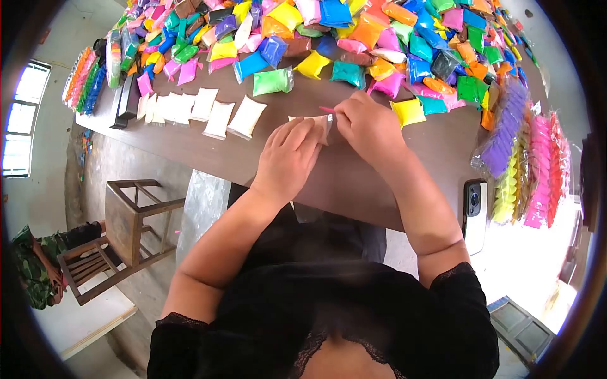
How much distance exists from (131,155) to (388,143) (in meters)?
1.692

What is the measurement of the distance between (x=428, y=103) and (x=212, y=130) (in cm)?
41.8

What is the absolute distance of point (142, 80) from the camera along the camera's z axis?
13.09 inches

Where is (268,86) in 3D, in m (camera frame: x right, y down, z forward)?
(-0.058, -0.174, 0.317)

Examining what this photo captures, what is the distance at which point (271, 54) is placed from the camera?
0.295 m

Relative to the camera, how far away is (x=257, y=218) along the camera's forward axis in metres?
0.284

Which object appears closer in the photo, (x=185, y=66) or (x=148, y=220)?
(x=185, y=66)

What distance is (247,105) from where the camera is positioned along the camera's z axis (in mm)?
323

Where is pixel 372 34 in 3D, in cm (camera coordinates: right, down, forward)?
(12.5, -25.8, 24.6)

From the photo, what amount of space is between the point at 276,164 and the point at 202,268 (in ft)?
0.633

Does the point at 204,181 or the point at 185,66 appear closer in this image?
the point at 185,66

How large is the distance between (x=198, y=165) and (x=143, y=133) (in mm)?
225

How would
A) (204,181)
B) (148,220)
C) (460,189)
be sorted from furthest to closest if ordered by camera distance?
(148,220)
(204,181)
(460,189)

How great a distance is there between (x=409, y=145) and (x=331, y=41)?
0.804 feet

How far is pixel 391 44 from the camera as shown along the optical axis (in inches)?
10.28

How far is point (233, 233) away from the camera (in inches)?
10.54

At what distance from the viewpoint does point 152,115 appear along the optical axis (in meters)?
0.355

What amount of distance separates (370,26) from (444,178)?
1.027 feet

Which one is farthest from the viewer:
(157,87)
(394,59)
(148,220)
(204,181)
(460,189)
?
(148,220)

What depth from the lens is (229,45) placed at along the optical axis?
0.984 ft

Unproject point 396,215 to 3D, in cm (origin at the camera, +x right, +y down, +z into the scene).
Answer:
(17.0, 5.8, 31.1)

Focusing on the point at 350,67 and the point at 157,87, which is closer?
the point at 350,67

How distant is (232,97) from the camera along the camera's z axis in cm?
34.0
